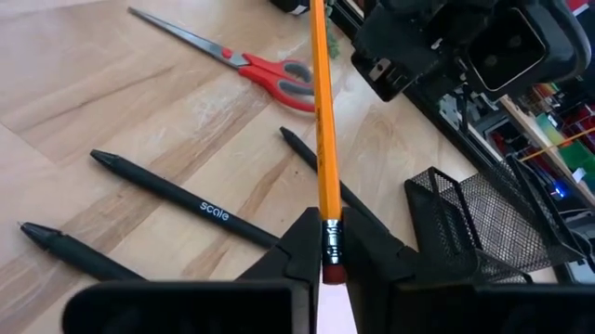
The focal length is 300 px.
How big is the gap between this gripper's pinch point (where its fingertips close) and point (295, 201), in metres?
0.125

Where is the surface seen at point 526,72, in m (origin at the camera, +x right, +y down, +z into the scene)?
(0.154, -0.065, 0.200)

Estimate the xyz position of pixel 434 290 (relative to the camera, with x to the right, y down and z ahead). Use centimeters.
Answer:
(2.0, 1.8, 4.4)

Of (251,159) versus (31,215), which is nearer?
(31,215)

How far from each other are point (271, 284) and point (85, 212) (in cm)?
15.0

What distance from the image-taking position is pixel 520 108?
205.3 cm

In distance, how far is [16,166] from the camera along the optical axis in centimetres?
13.9

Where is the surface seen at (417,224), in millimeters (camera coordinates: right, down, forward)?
(124, 57, 312)

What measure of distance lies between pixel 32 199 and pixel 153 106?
3.53 inches

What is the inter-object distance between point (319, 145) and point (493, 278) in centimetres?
28.7

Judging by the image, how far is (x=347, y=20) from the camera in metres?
0.485

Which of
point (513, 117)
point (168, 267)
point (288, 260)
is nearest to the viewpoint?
point (288, 260)

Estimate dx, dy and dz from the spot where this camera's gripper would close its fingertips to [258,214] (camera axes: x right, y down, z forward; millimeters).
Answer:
(-38, 13, 97)

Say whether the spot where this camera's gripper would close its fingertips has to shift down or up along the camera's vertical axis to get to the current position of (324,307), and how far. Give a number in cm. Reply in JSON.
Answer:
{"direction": "down", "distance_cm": 7.1}

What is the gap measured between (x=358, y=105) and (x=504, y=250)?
22.7 centimetres

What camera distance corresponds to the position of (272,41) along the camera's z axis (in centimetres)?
34.1

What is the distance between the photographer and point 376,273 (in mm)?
67

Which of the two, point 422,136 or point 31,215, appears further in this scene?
point 422,136

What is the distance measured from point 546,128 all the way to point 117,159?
108.13 inches

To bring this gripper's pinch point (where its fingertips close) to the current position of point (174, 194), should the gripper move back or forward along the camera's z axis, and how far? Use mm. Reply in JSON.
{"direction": "forward", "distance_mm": 61}

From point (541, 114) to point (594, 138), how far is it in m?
1.970

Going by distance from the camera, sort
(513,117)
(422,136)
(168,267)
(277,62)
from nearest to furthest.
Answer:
(168,267)
(277,62)
(422,136)
(513,117)

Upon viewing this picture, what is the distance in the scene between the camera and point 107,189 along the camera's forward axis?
0.515ft

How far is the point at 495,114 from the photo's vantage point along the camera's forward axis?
2.156 m

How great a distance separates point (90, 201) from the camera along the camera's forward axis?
0.490ft

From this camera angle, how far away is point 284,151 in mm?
256

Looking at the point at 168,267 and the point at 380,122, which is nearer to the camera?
the point at 168,267
